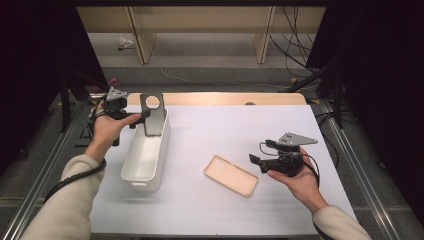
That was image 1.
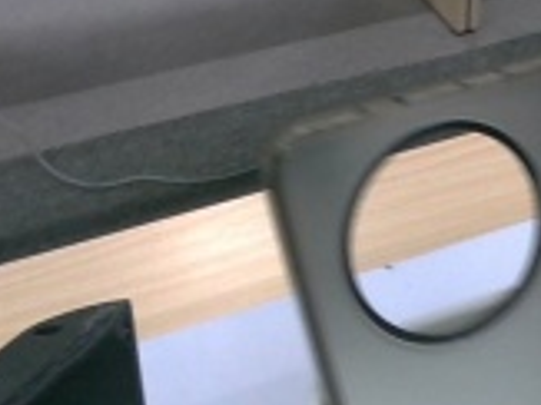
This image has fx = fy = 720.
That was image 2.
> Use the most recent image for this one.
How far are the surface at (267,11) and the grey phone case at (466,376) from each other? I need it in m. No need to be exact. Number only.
1.9
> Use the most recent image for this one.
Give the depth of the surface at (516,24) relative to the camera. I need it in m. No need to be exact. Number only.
1.8
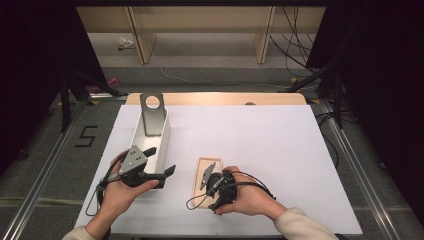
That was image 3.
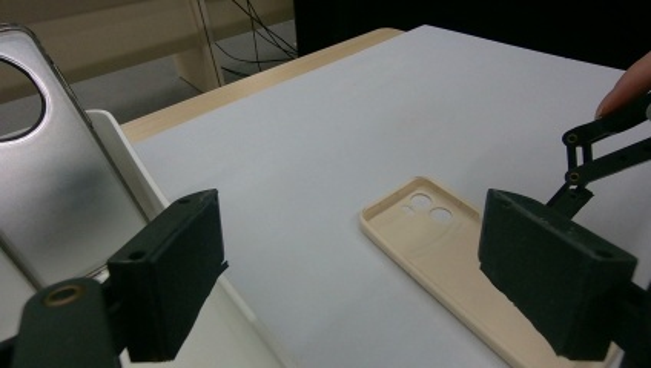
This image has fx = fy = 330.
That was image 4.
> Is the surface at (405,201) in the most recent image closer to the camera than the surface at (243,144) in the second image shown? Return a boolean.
true
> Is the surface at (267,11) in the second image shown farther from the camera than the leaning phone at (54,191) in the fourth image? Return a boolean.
true
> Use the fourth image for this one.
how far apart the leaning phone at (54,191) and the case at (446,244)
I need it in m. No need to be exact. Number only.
0.3
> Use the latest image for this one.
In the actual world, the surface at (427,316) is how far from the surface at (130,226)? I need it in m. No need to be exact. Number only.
0.2
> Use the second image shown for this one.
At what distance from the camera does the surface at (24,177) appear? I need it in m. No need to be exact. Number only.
1.6
